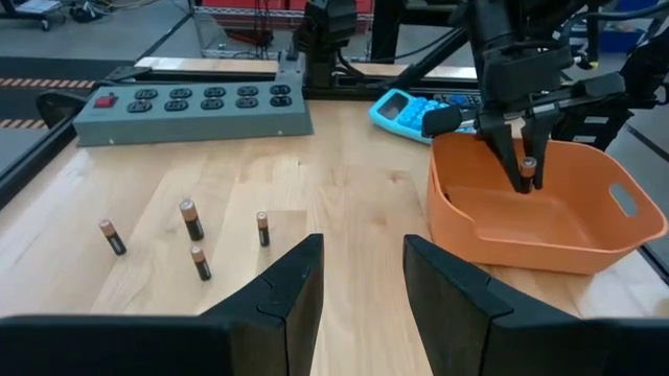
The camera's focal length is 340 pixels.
Distance from the fingertips to the dark battery at (189, 212): 27.6cm.
